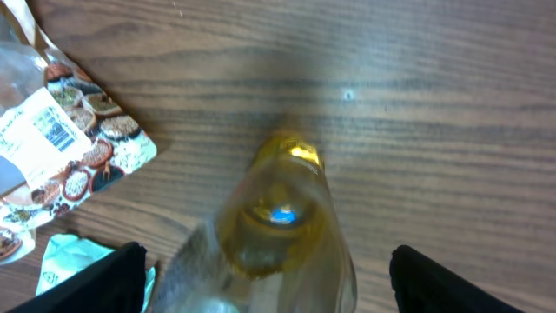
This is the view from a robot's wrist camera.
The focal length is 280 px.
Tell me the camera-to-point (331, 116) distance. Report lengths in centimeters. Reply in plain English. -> Approximately 17.4 cm.
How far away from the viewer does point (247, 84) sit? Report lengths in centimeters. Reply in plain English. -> That's 17.6 cm.
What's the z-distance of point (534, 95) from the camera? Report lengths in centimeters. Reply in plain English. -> It's about 16.0 cm away.
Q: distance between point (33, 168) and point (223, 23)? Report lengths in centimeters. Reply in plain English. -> ~14.0 cm
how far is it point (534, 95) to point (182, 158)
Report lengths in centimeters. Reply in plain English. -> About 21.6 cm, straight-line.
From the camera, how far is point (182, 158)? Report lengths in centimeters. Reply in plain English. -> It's roughly 19.0 cm from the lens.
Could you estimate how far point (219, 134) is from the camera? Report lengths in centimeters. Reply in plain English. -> Approximately 18.4 cm.
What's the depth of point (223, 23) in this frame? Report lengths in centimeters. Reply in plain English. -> Looks like 17.1 cm.
